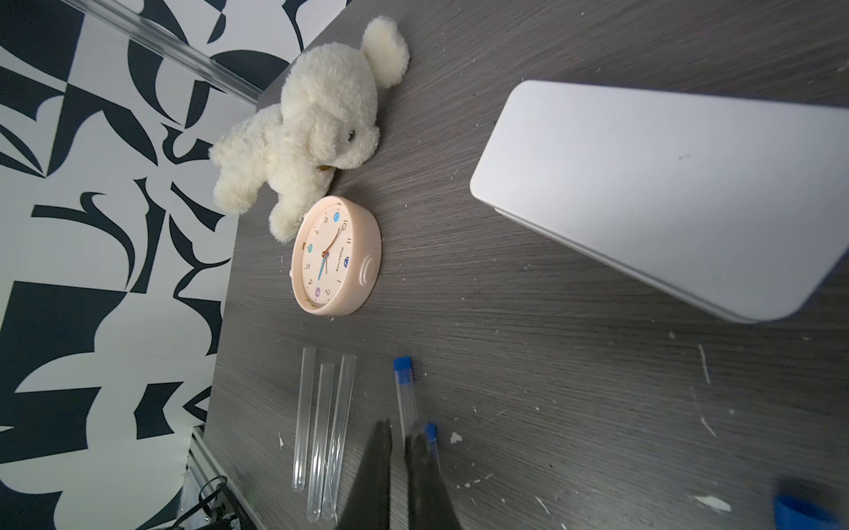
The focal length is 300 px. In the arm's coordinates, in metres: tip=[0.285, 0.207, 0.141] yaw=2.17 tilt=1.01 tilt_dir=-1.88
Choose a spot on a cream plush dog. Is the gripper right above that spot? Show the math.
Cream plush dog: pixel (316, 133)
Going straight down, the gripper lands at: (559, 397)
Error right in the image ≈ -0.157 m
Error up in the image ≈ 0.210 m
Image right, in the arm's axes = (cos(yaw), sin(yaw)) = (cos(2.17), sin(2.17)) = (-0.564, 0.826)
Image up, in the arm's axes = (-sin(yaw), cos(yaw)) = (-0.826, -0.564)
Move = error right × image right + error up × image up = -0.157 × (-0.564, 0.826) + 0.210 × (-0.826, -0.564) = (-0.085, -0.248) m
Goal = tip + move = (0.285, 0.207) + (-0.085, -0.248) = (0.200, -0.041) m
Length of the move = √((-0.085)² + (-0.248)²) = 0.262 m
Lined up (within 0.02 m)? 0.262 ≥ 0.02, so no
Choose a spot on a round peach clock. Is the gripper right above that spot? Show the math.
Round peach clock: pixel (337, 241)
Going straight down, the gripper lands at: (559, 397)
Error right in the image ≈ -0.185 m
Error up in the image ≈ 0.129 m
Image right, in the arm's axes = (cos(yaw), sin(yaw)) = (cos(2.17), sin(2.17)) = (-0.564, 0.826)
Image up, in the arm's axes = (-sin(yaw), cos(yaw)) = (-0.826, -0.564)
Move = error right × image right + error up × image up = -0.185 × (-0.564, 0.826) + 0.129 × (-0.826, -0.564) = (-0.002, -0.226) m
Goal = tip + move = (0.285, 0.207) + (-0.002, -0.226) = (0.283, -0.019) m
Length of the move = √((-0.002)² + (-0.226)²) = 0.226 m
Lined up (within 0.02 m)? 0.226 ≥ 0.02, so no
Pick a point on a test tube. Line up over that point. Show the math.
Test tube: pixel (307, 363)
Going straight down, the gripper lands at: (559, 397)
Error right in the image ≈ -0.287 m
Error up in the image ≈ 0.013 m
Image right, in the arm's axes = (cos(yaw), sin(yaw)) = (cos(2.17), sin(2.17)) = (-0.564, 0.826)
Image up, in the arm's axes = (-sin(yaw), cos(yaw)) = (-0.826, -0.564)
Move = error right × image right + error up × image up = -0.287 × (-0.564, 0.826) + 0.013 × (-0.826, -0.564) = (0.151, -0.244) m
Goal = tip + move = (0.285, 0.207) + (0.151, -0.244) = (0.436, -0.037) m
Length of the move = √(0.151² + (-0.244)²) = 0.287 m
Lined up to begin with (within 0.02 m)? 0.287 ≥ 0.02, so no
